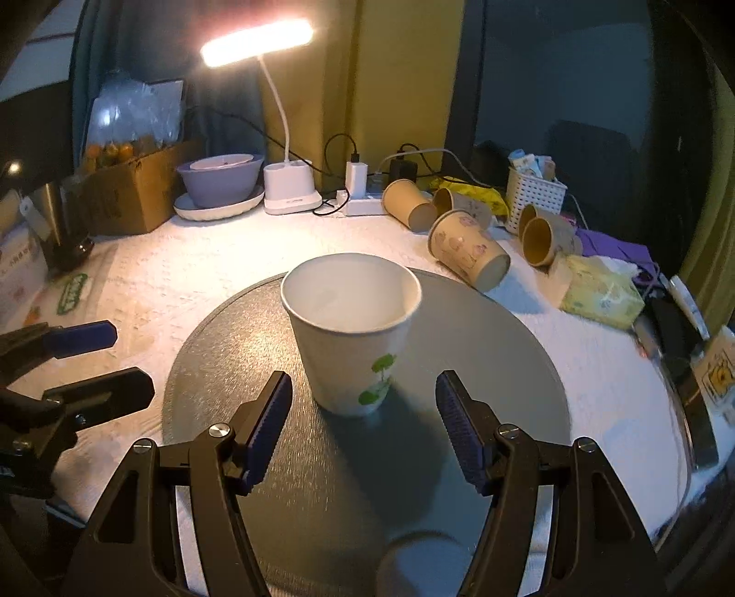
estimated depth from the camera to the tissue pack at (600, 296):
241 mm.
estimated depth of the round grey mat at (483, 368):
205 mm.
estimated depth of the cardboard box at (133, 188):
310 mm.
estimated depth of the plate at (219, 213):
400 mm.
